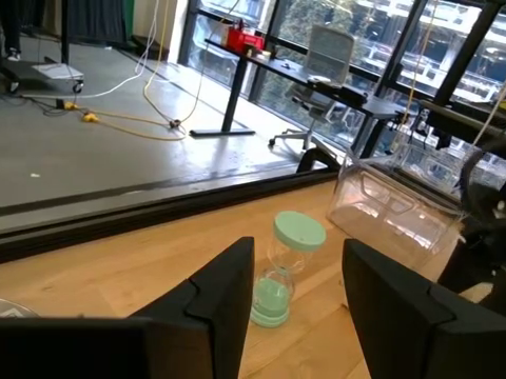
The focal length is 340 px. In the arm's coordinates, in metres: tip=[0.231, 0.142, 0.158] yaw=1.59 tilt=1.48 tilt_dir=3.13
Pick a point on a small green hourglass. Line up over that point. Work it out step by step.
Small green hourglass: pixel (278, 267)
Spot straight below the gripper: below the image
Offset right in the image ≈ 0.039 m
Offset up in the image ≈ 0.143 m
Image right, in the arm's axes = (cos(yaw), sin(yaw)) = (cos(1.59), sin(1.59)) = (-0.019, 1.000)
Image up, in the arm's axes = (-sin(yaw), cos(yaw)) = (-1.000, -0.019)
Move = offset right · image right + offset up · image up = 0.039 · (-0.019, 1.000) + 0.143 · (-1.000, -0.019) = (-0.144, 0.036) m
Goal = tip + move = (0.231, 0.142) + (-0.144, 0.036) = (0.087, 0.178) m
Length of the move = √((-0.144)² + 0.036²) = 0.148 m
Lined up before moving (within 0.02 m)? 0.148 ≥ 0.02, so no
